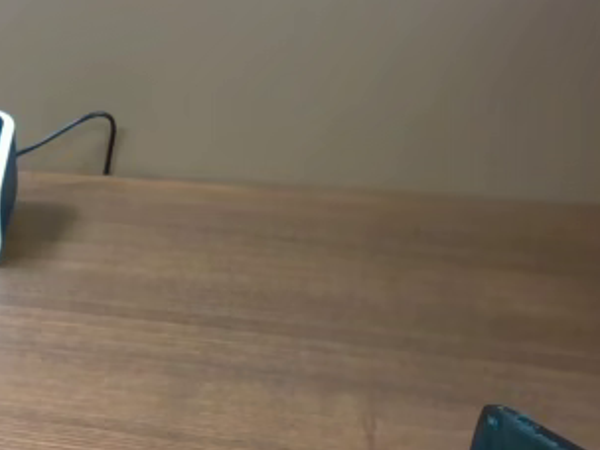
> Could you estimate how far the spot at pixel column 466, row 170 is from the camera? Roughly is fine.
It's 64cm away.
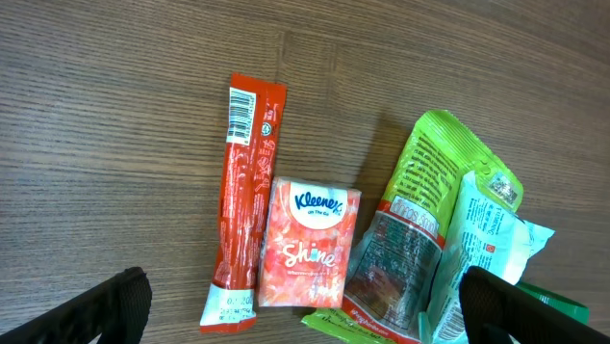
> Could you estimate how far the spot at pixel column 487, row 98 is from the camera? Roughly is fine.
It's 26cm away.
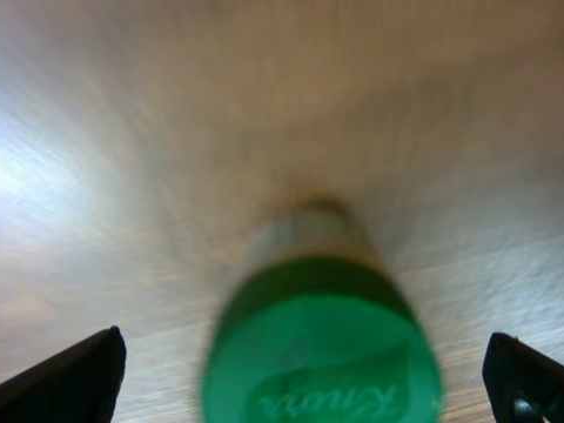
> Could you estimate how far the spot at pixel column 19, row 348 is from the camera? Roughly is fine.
It's 20cm away.
